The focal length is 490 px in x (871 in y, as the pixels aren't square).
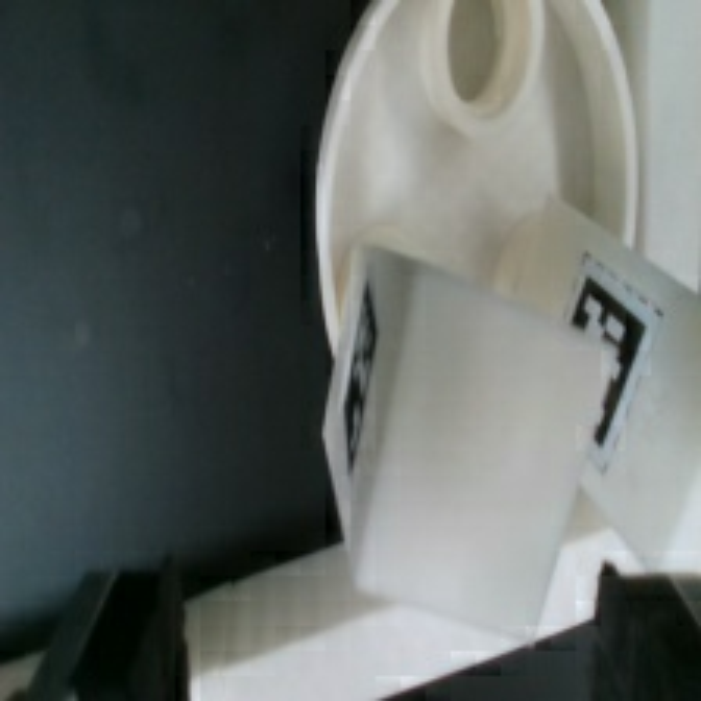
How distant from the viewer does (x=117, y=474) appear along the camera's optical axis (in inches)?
7.39

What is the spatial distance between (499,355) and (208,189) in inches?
4.87

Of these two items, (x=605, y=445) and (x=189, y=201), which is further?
(x=189, y=201)

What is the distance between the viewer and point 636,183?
158 millimetres

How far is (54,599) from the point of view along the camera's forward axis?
193mm

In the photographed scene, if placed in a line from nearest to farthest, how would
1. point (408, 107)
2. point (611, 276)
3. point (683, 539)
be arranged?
point (683, 539), point (611, 276), point (408, 107)

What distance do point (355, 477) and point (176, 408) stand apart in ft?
0.367

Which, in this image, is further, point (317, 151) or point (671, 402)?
point (317, 151)

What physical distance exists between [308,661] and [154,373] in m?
0.081

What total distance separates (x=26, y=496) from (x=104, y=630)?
0.145 m

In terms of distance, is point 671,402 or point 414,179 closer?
point 671,402

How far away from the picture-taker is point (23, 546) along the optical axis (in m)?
0.188

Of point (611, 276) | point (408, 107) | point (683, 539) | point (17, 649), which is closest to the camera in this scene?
point (683, 539)

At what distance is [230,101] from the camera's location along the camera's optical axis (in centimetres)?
16.9

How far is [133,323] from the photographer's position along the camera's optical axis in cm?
17.9

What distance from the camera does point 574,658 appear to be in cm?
22.5

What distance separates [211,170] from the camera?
172 millimetres

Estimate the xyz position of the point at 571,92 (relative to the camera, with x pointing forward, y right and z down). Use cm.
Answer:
(17.0, 7.4, -4.9)

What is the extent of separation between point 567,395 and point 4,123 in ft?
0.582

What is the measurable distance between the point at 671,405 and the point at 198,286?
0.146 m

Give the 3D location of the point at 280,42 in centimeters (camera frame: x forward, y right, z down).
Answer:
(16.7, -2.6, -5.8)

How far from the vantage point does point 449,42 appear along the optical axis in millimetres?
165

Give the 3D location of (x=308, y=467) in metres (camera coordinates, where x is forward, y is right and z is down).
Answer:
(0.195, -0.019, 0.027)
